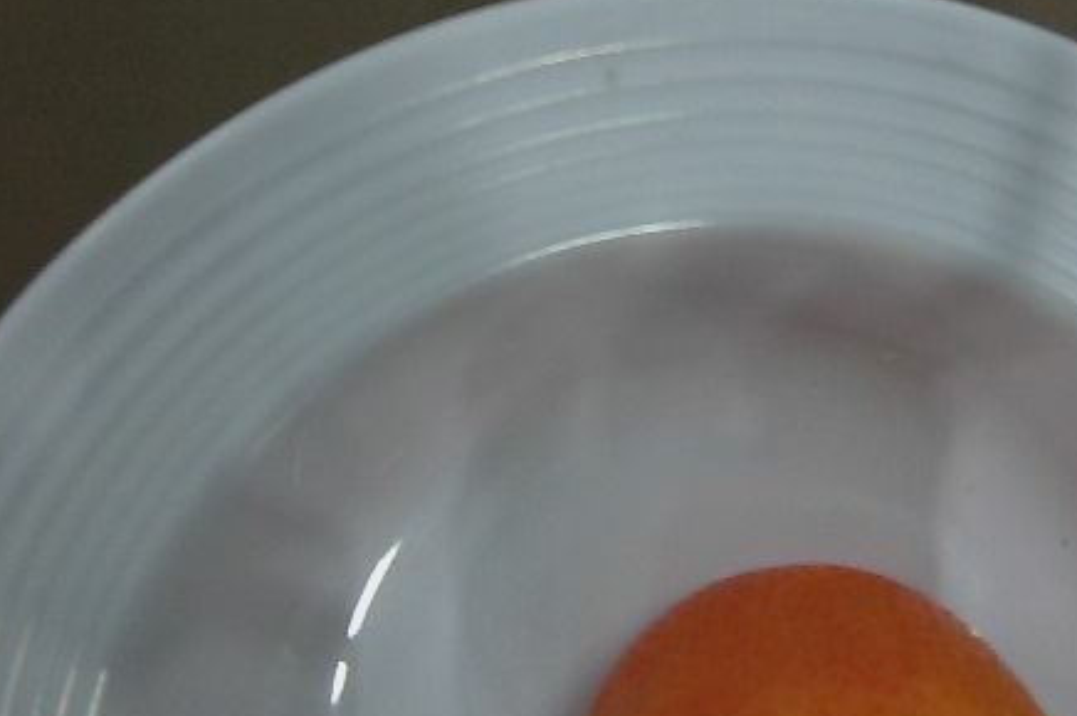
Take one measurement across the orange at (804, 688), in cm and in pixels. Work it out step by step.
True size ~ 5.5 cm
Endpoints: (601, 688), (1026, 688)
Apparent size = 1026 - 601 = 425 px
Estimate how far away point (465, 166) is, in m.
0.134
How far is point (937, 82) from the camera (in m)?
0.137
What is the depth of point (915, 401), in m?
0.160
